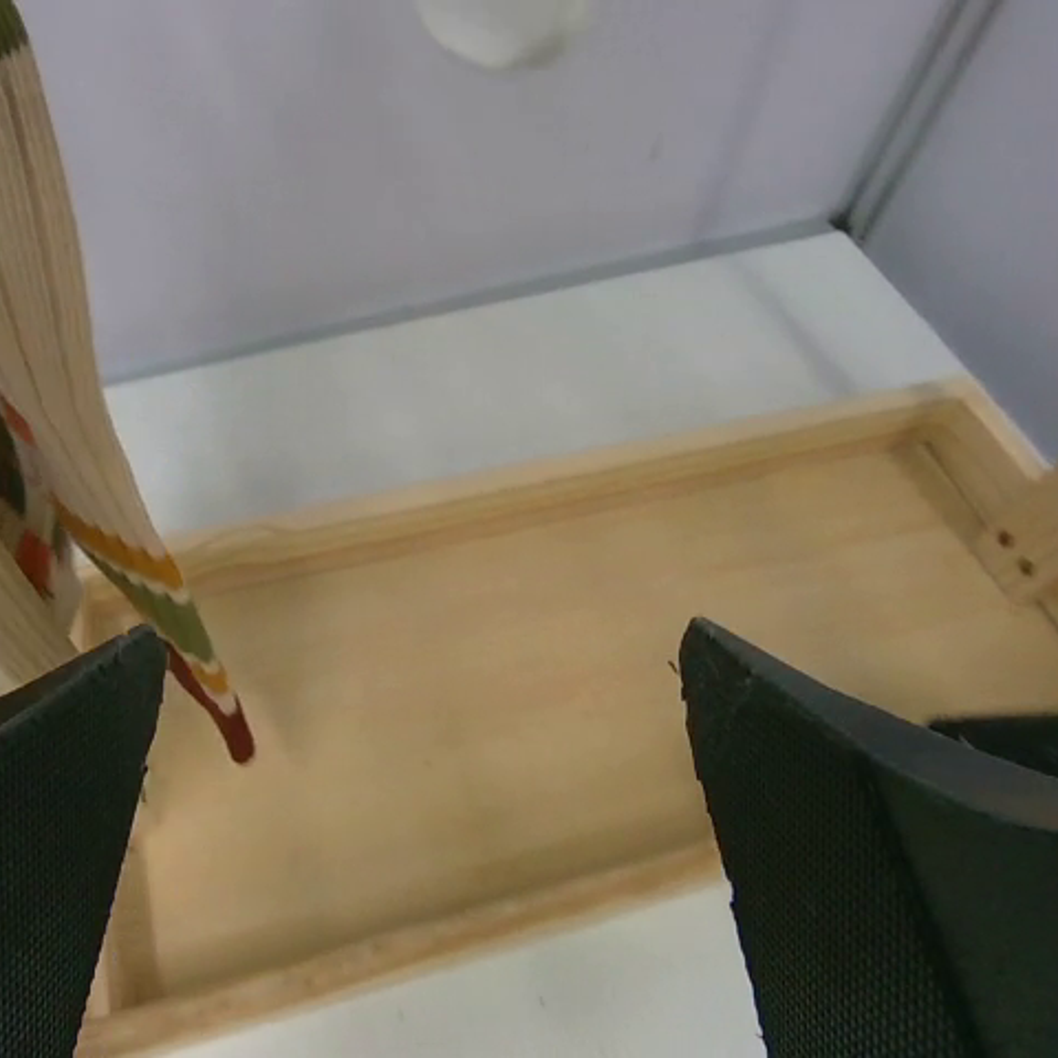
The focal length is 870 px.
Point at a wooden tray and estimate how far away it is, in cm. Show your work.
Location: (448, 651)
Edges: (504, 473), (636, 900)
Span in pixels = √((636 - 504)² + (900 - 473)²) = 447 px
Real span ≈ 23.1 cm
Depth = focal length × real span / span in pixels = 870 × 23.1 / 447 = 45.0 cm
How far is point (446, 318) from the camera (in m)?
0.633
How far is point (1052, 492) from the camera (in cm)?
47.2
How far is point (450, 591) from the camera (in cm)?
50.3
